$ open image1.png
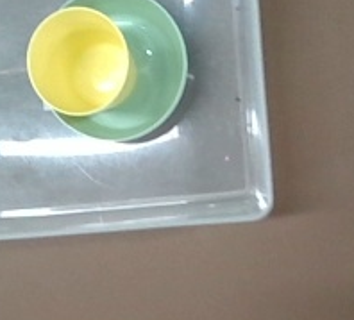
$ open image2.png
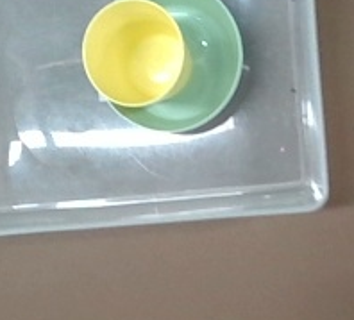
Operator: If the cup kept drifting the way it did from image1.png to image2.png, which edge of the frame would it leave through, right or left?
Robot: Right
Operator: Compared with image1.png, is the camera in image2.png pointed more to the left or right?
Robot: Left
